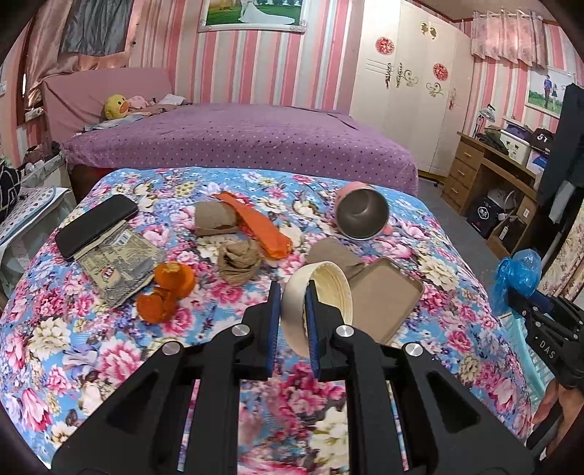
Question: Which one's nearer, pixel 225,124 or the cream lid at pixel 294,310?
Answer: The closer one is the cream lid at pixel 294,310.

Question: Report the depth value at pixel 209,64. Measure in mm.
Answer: 2119 mm or so.

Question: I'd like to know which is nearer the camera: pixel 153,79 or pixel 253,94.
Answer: Pixel 153,79 is in front.

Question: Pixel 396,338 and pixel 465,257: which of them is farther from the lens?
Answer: Pixel 465,257 is further away.

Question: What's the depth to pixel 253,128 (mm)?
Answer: 948 mm.

